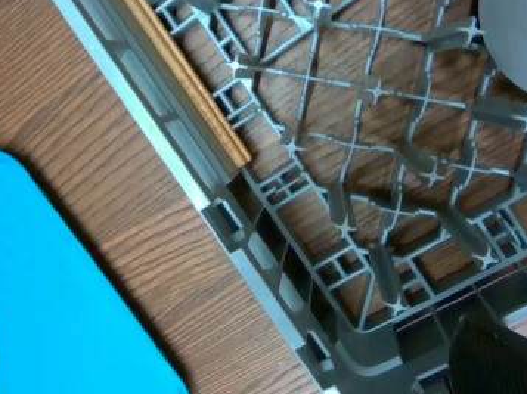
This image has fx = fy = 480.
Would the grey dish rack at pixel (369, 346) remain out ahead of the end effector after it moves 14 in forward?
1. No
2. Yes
1.
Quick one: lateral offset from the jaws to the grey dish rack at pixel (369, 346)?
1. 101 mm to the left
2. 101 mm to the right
2.
